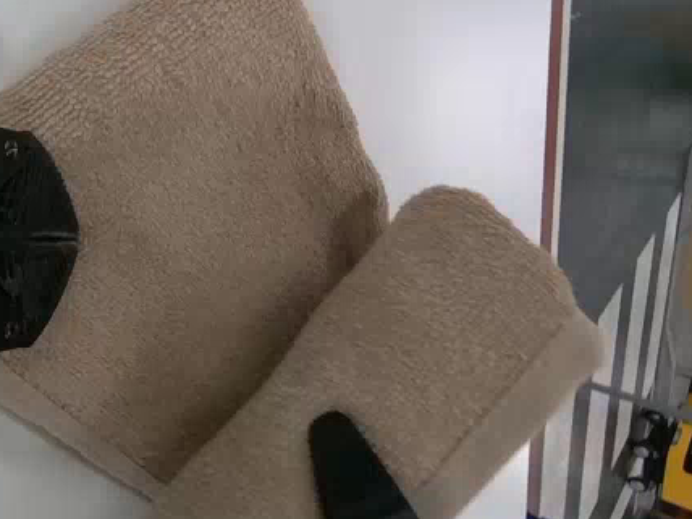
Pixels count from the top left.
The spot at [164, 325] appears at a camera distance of 23 cm.
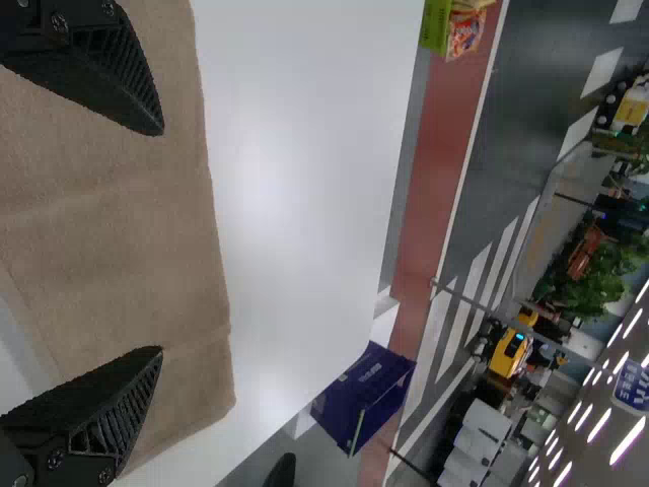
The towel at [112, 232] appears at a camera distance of 32 cm.
